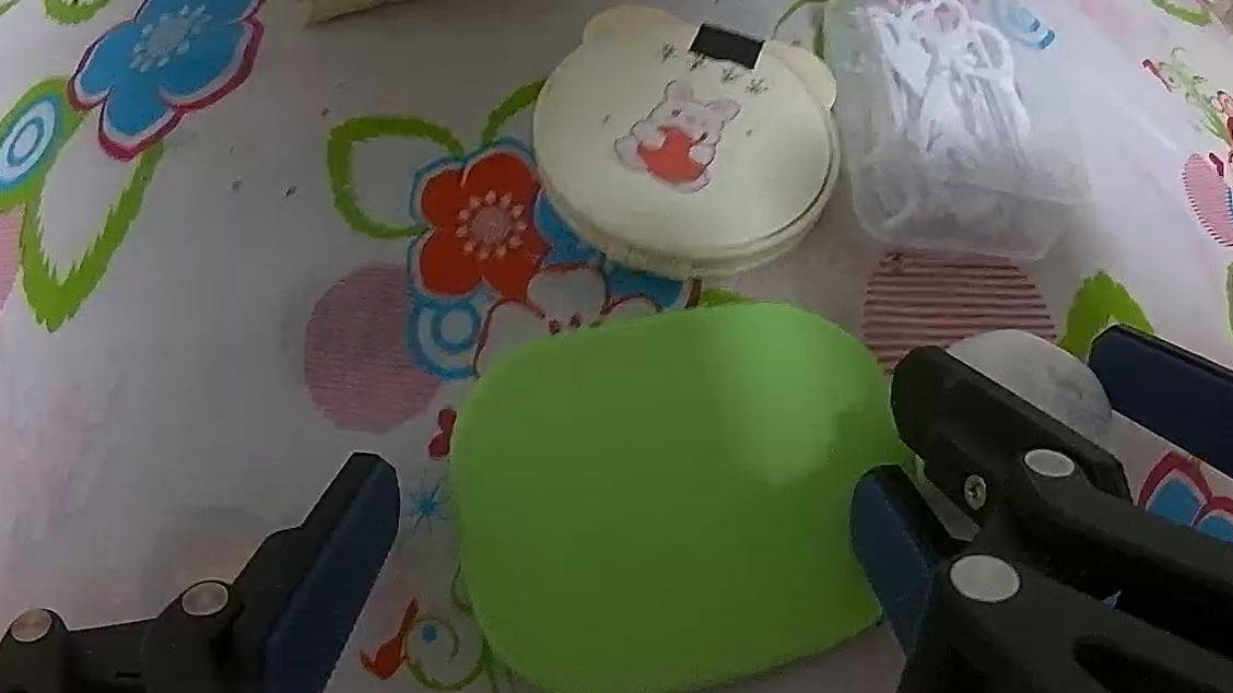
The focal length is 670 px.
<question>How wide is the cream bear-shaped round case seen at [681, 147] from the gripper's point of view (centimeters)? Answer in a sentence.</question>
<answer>The span of the cream bear-shaped round case seen at [681, 147] from edge to edge is 7 centimeters.</answer>
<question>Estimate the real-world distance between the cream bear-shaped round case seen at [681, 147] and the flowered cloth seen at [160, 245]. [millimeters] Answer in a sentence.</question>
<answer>The Euclidean distance from the cream bear-shaped round case seen at [681, 147] to the flowered cloth seen at [160, 245] measures 136 millimeters.</answer>
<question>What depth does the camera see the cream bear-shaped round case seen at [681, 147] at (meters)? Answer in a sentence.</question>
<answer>The z-distance from the camera to the cream bear-shaped round case seen at [681, 147] is 0.15 meters.</answer>
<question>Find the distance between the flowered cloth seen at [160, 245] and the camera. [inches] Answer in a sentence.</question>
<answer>The flowered cloth seen at [160, 245] has a depth from the camera of 6 inches.</answer>
